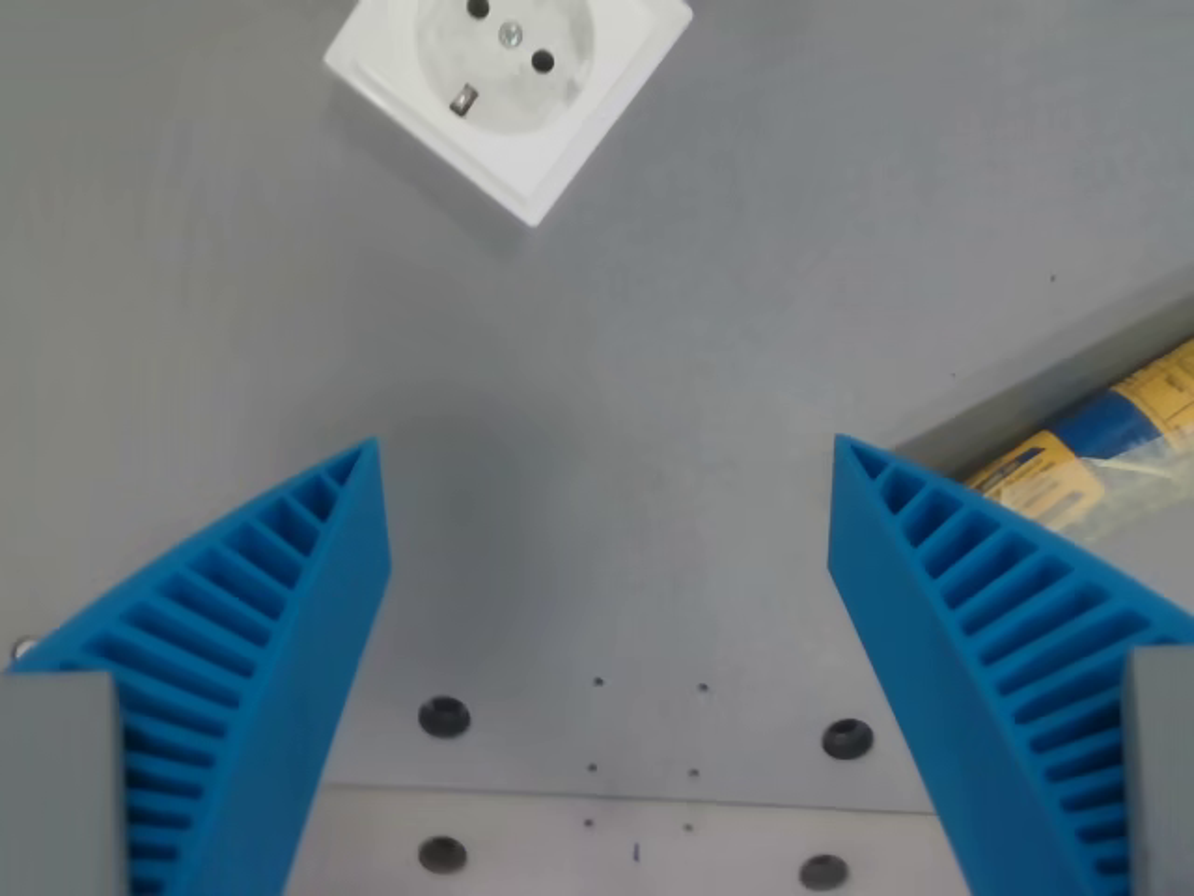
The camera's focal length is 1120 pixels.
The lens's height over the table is 0.318 m.
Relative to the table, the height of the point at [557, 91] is 0.037 m.
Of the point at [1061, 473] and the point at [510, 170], the point at [1061, 473] is lower.
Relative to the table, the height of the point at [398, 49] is 0.048 m.
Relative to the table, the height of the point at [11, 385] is 0.000 m.
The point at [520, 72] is 0.031 m above the table.
